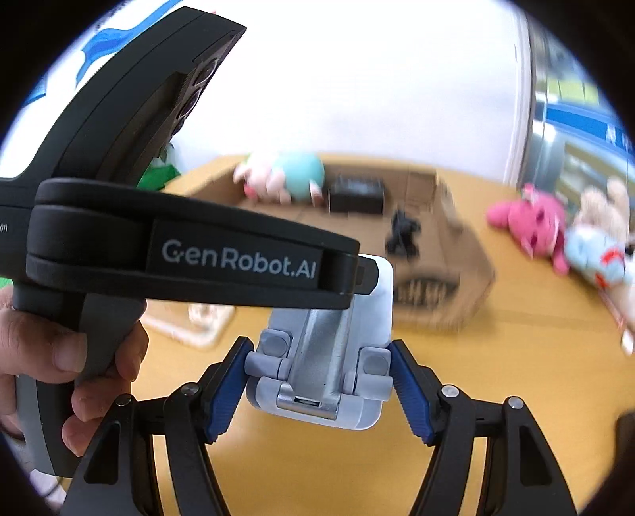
The camera depth at the point at 393,255 is 0.340m.
The camera depth at the point at 195,410 is 0.066m.
The camera depth at the point at 435,219 is 0.427m.
